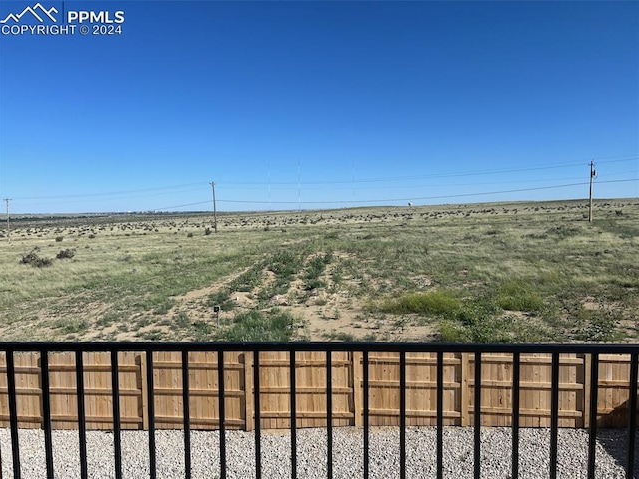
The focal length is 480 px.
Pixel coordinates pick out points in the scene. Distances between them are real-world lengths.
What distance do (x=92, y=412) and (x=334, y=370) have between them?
3.81m

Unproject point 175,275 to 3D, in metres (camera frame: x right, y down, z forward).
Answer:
(-6.70, 1.68, 22.34)

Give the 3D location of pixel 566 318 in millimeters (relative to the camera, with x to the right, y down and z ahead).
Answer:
(6668, 2135, 12967)

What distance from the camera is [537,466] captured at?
20.9 feet

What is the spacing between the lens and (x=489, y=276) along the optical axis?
62.9 feet

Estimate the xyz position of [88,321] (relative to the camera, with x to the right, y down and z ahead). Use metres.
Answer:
(-6.84, 2.43, 14.20)

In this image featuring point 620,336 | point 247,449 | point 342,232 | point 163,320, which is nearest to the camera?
point 247,449

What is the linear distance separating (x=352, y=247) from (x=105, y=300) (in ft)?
47.5

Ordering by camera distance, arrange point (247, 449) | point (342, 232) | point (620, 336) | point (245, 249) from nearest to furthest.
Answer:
point (247, 449)
point (620, 336)
point (245, 249)
point (342, 232)

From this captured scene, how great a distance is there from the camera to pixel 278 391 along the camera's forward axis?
288 inches

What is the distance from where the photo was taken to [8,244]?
45.4 m

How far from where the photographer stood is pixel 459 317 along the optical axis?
13.1m

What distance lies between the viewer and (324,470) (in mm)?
6515

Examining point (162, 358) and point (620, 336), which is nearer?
point (162, 358)

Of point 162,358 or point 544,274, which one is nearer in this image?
point 162,358

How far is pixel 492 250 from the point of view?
1052 inches

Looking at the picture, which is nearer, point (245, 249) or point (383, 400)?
point (383, 400)

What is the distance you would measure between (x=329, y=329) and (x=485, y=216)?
212 feet

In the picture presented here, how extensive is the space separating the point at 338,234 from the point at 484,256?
1759cm

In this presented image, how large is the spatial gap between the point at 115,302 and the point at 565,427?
1426cm

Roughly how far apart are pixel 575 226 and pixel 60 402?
4244cm

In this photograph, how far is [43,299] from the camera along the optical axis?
1825cm

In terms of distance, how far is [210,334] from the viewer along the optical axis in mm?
12333
